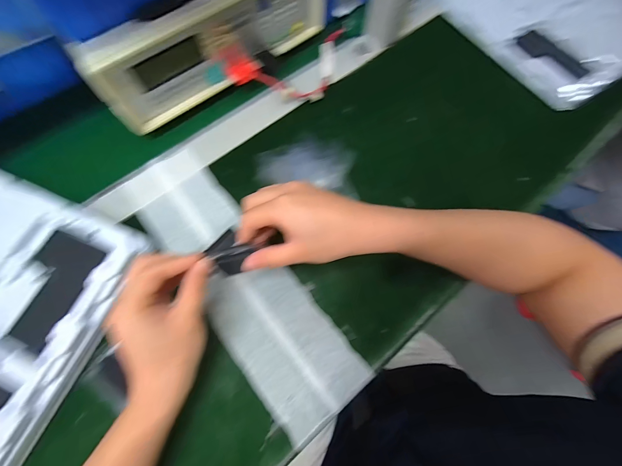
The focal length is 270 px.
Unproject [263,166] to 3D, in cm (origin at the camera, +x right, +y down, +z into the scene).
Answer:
(-5.9, -8.2, 32.8)

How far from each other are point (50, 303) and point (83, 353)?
0.192 ft

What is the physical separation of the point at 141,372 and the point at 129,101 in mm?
271

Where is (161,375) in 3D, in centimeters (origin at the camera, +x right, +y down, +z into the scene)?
(-11.0, 10.6, 19.7)

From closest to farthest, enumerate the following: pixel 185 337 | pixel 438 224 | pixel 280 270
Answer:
pixel 185 337, pixel 438 224, pixel 280 270

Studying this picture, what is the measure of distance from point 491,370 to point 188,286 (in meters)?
0.915

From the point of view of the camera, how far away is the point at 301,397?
0.250 metres

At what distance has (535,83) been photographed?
37.2cm

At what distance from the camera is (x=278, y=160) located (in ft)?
1.087

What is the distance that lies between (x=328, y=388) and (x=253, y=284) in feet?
0.408

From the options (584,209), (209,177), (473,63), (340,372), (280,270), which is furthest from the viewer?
(584,209)

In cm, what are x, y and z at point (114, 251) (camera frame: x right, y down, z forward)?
(-19.9, 1.8, 26.9)

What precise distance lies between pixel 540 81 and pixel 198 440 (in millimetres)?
594

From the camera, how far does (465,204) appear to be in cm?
36.2

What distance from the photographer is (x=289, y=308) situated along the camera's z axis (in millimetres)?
278

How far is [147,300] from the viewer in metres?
0.197

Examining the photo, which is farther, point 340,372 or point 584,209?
point 584,209

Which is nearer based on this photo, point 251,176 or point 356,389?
point 356,389

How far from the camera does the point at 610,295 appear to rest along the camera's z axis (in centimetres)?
21.4

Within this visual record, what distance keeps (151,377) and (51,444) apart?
164mm

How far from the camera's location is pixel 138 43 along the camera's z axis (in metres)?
0.267

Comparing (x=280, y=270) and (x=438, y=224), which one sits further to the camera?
(x=280, y=270)

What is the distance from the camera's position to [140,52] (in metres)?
0.270
